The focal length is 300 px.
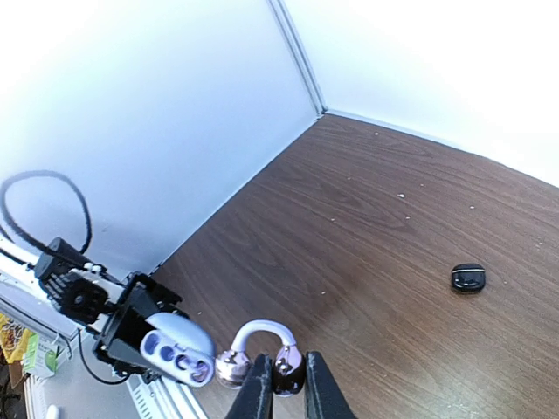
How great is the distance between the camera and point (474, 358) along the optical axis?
30.8 cm

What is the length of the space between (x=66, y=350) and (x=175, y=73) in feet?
2.531

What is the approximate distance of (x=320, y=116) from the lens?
0.871m

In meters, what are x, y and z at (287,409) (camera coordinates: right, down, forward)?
(0.006, 0.294, 0.363)

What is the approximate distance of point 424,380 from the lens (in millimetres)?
321

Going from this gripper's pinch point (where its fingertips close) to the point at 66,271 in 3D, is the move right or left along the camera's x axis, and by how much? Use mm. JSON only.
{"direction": "left", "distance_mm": 235}

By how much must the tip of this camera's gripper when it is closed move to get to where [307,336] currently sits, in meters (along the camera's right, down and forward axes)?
(0.036, 0.146, 0.339)

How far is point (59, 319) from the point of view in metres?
0.590

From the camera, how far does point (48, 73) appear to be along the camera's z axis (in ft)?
1.348

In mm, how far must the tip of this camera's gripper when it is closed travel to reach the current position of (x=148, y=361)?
179

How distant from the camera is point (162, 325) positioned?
20.0cm

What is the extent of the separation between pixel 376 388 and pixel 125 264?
63.0cm

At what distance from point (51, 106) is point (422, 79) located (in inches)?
30.01

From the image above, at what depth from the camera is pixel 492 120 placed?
1.521ft

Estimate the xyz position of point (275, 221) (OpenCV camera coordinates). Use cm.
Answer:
(-1.7, 2.8, 62.3)

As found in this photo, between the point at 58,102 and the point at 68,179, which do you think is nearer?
the point at 58,102

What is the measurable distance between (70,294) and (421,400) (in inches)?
16.24

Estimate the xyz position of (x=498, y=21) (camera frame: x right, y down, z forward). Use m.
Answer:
(0.345, -0.300, 0.322)

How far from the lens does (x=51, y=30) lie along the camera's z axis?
37.7 cm

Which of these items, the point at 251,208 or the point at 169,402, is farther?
the point at 251,208

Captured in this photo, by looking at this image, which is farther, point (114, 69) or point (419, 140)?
point (419, 140)

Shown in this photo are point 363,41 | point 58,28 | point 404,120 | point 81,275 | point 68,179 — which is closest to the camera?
point 81,275

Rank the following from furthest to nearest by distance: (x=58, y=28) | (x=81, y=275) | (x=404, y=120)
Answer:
(x=404, y=120) → (x=58, y=28) → (x=81, y=275)

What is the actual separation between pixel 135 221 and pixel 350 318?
20.91 inches

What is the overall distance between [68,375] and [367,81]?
1.070 m

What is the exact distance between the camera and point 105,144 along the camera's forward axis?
1.793 ft

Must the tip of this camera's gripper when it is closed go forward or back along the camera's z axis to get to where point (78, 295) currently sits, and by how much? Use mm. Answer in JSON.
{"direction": "forward", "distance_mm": 97}
